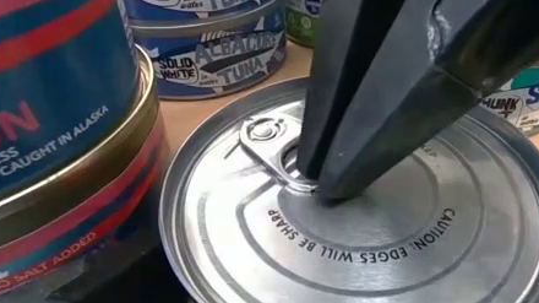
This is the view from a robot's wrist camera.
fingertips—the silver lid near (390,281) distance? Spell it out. Four centimetres
